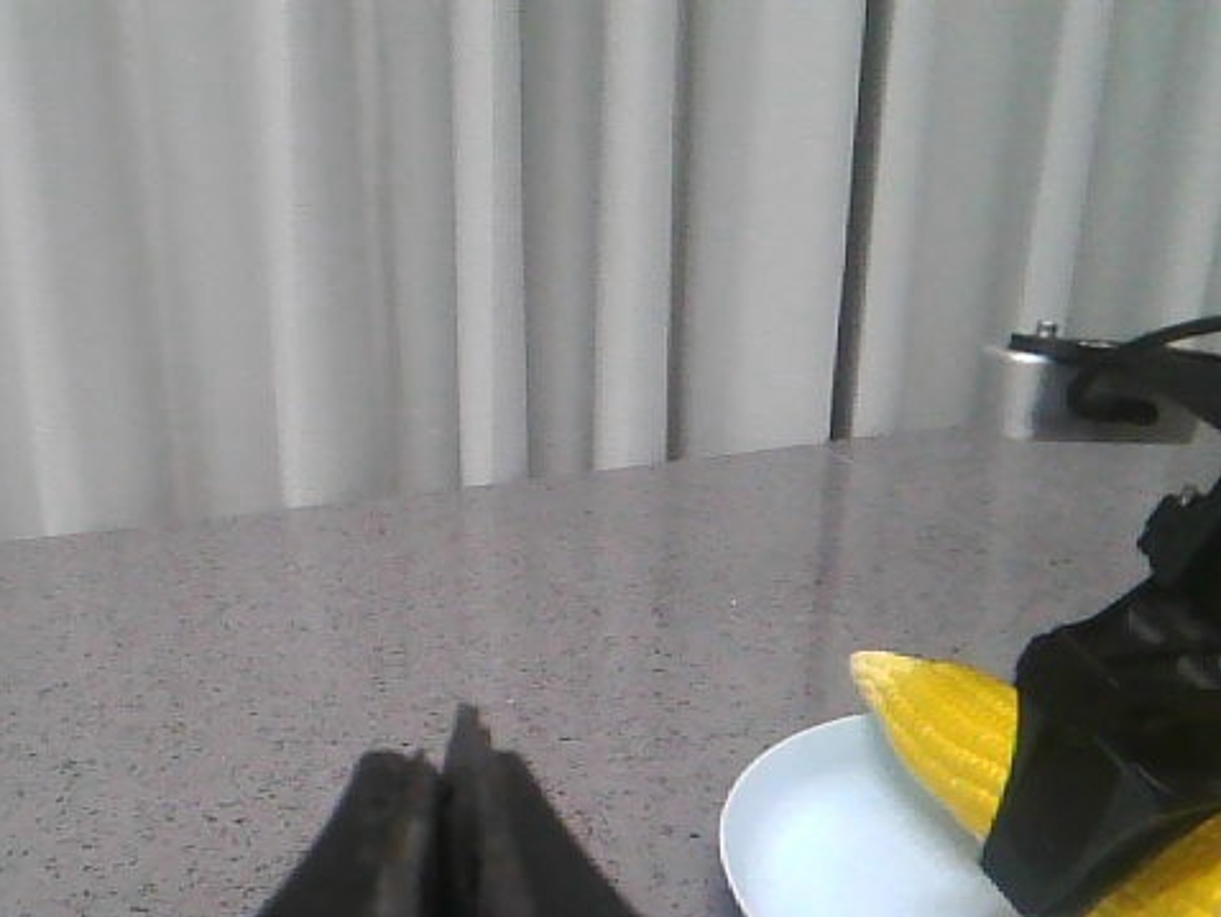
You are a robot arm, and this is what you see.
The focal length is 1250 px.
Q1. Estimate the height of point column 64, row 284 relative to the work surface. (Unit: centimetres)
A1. It's 13.4 cm up.

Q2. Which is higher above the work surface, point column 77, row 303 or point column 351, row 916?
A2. It's point column 351, row 916.

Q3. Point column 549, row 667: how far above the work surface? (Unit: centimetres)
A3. Its height is 0.0 cm.

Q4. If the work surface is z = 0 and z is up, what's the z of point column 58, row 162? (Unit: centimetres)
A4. It's 19.3 cm up.

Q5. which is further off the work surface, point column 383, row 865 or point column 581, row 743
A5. Point column 383, row 865 is higher.

